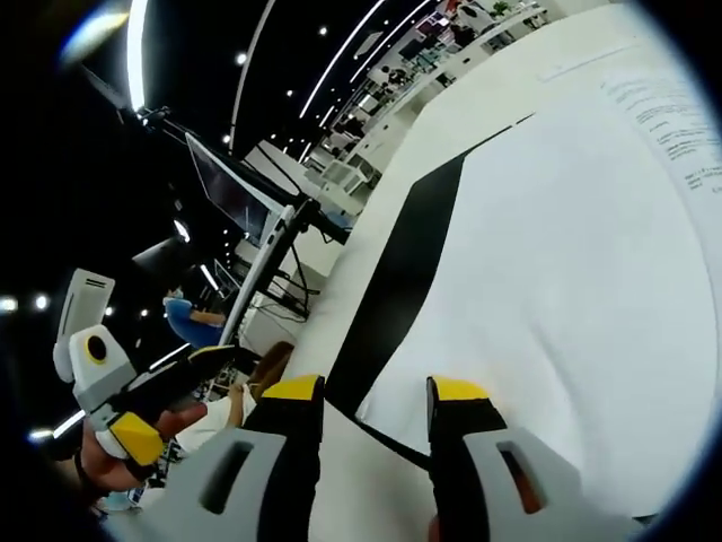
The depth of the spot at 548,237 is 4.1 inches.
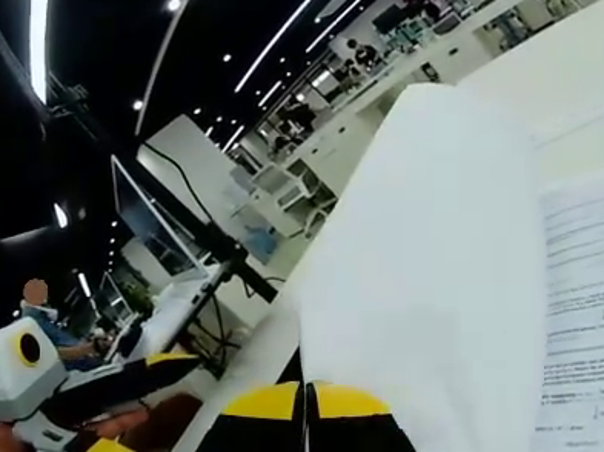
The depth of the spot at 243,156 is 210.1 inches.
